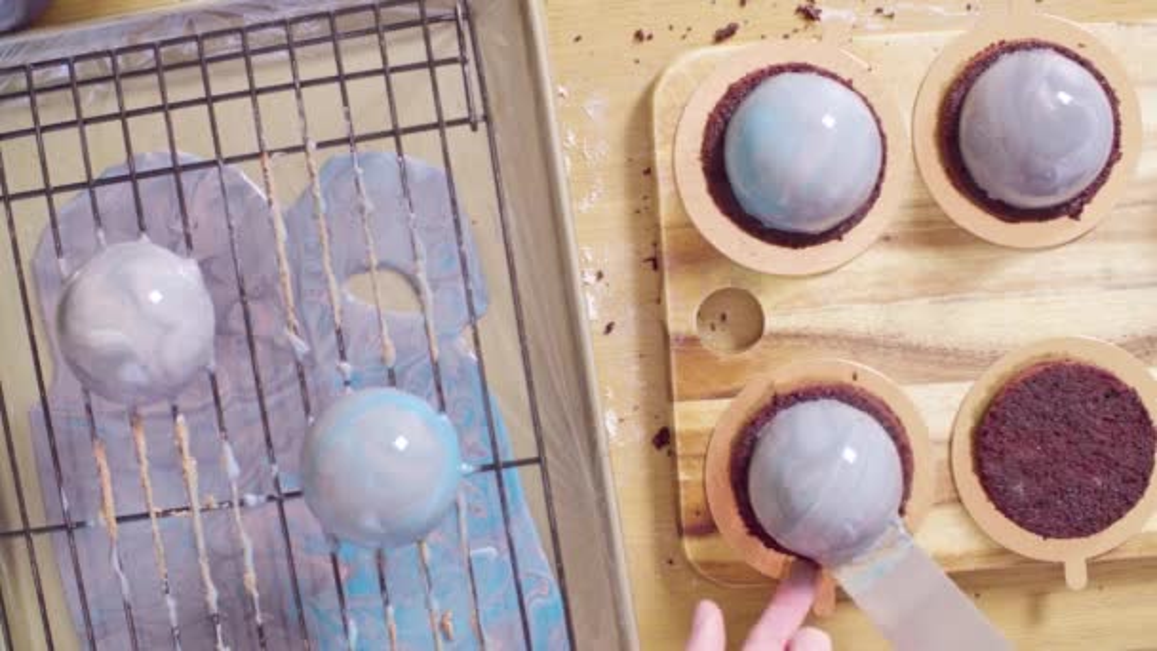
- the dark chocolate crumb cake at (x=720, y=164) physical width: 2.8 inches
